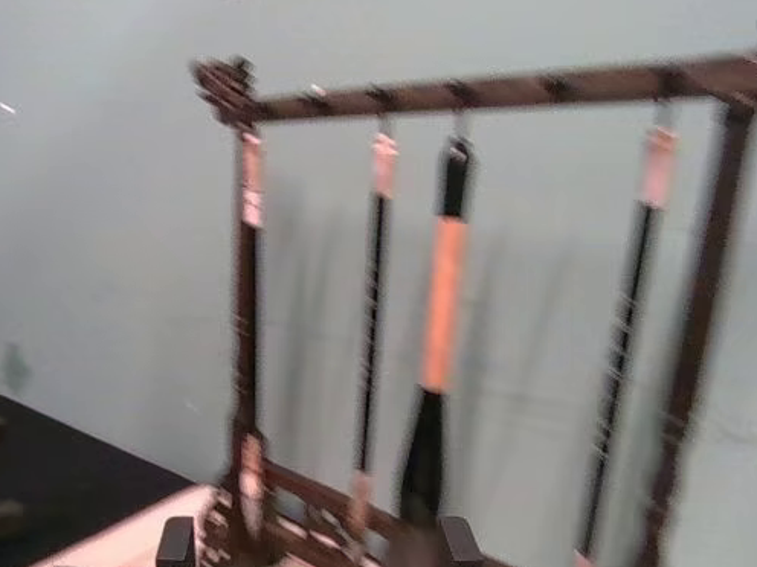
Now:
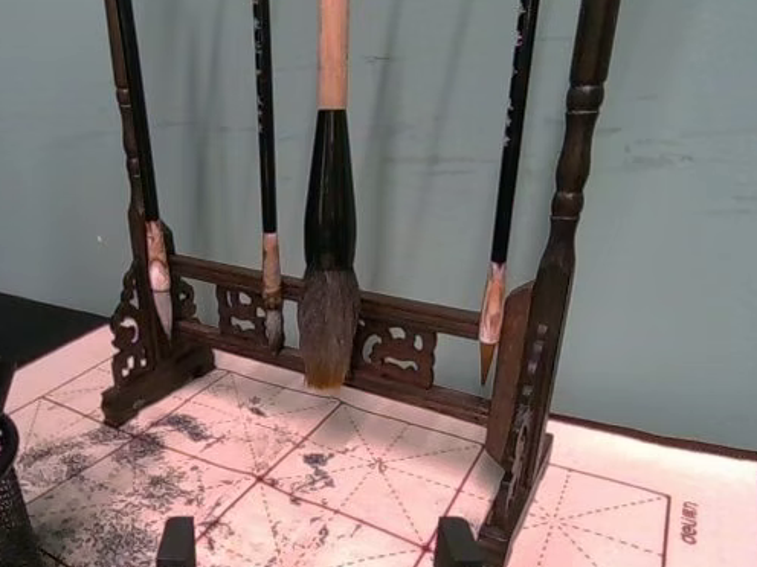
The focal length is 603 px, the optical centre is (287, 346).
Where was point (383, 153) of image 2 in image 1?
[472, 385]
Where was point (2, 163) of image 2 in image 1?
[115, 327]
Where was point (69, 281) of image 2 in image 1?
[159, 439]
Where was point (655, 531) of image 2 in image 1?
out of view
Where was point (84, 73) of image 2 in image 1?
[201, 268]
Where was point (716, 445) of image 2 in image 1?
out of view
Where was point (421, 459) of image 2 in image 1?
out of view
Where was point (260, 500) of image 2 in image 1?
out of view
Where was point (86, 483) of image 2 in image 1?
out of view
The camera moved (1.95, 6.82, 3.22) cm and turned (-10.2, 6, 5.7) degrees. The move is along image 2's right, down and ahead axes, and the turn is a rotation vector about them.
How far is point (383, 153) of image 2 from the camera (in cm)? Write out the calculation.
Same point in image 1: (472, 385)
Lens distortion: small
Corrected for the turn = (472, 385) rotated by (10.2, -6, -5.7) degrees = (403, 263)
Shift in y = 263 - 153 = 110 px
Pixels from centre = 263 - 346 = -83 px
Depth = (focal length · move down - pixels from centre · move ahead) / shift = (603 · 6.82 - (-83) · 3.22) / 110 = (4112.46 - (-267.26)) / 110 = 4379.72 / 110 = 39.8 cm
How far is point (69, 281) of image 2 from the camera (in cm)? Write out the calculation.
Same point in image 1: (159, 439)
Lens distortion: small
Corrected for the turn = (159, 439) rotated by (10.2, -6, -5.7) degrees = (98, 348)
Shift in y = 348 - 281 = 67 px
Pixels from centre = 348 - 346 = 2 px
Depth = (focal length · move down - pixels from centre · move ahead) / shift = (603 · 6.82 - 2 · 3.22) / 67 = (4112.46 - 6.44) / 67 = 4106.02 / 67 = 61.3 cm
